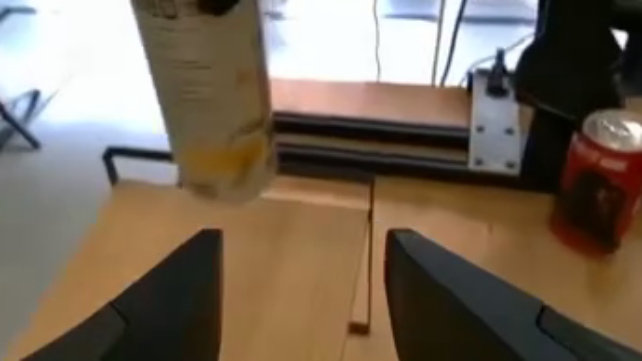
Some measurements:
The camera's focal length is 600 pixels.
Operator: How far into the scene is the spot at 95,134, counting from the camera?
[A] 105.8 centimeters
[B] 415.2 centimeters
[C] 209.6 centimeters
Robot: [C] 209.6 centimeters
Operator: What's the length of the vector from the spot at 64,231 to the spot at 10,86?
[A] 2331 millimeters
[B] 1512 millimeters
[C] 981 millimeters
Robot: [C] 981 millimeters
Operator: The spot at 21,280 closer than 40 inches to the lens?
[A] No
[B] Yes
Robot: [A] No
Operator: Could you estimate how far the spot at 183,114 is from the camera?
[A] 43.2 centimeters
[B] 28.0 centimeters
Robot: [B] 28.0 centimeters
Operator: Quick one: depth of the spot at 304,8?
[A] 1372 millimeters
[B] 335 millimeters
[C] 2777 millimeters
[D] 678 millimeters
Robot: [C] 2777 millimeters
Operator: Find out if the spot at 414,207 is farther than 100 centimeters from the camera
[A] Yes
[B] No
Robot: [B] No
